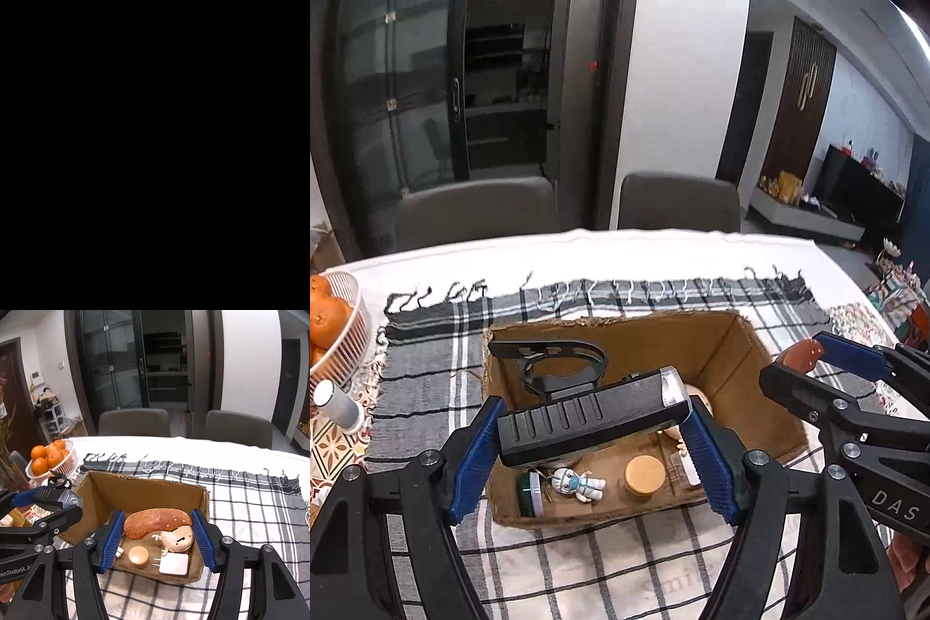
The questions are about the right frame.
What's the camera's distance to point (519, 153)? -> It's about 2.699 m away.
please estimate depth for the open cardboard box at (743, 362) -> Maybe 0.268 m.
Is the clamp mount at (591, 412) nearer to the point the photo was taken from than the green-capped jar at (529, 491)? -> yes
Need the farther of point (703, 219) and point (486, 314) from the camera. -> Point (703, 219) is farther.
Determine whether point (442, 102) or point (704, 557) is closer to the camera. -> It's point (704, 557).
